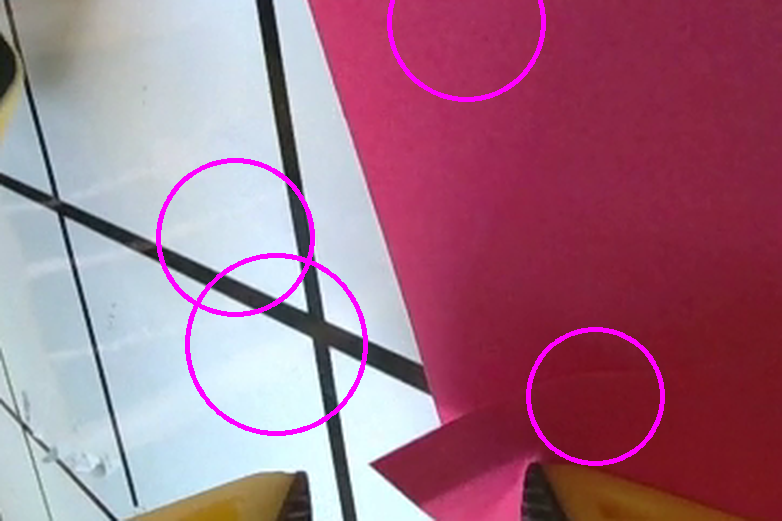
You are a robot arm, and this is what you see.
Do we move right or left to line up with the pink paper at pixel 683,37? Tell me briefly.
Confirmed: right.
